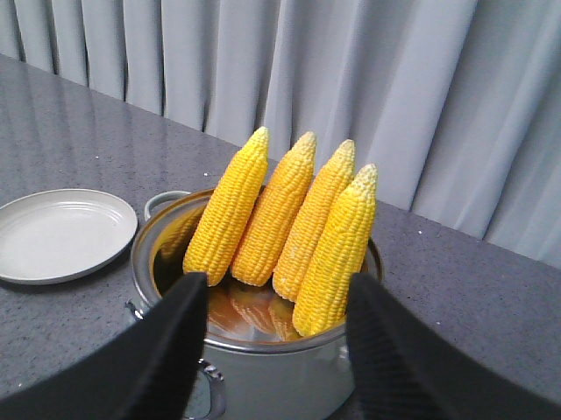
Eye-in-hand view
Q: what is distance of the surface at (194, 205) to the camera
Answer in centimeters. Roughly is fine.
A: 48 cm
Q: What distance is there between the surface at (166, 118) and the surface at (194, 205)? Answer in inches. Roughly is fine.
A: 23 in
